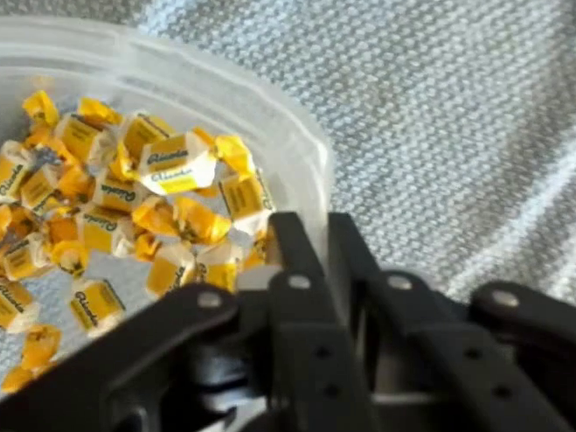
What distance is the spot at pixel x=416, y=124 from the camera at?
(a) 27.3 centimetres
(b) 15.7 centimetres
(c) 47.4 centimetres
a

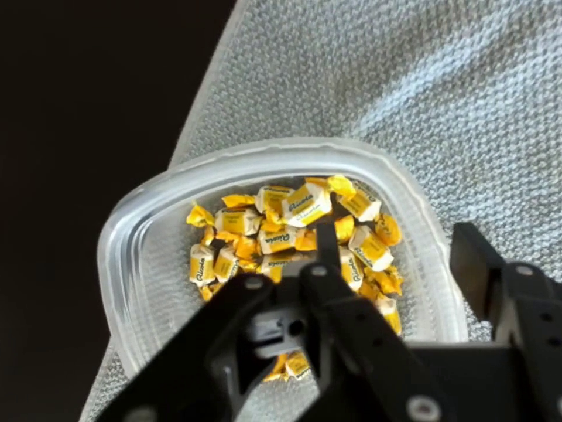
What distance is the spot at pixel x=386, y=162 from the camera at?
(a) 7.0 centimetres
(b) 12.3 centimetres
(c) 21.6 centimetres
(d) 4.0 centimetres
c

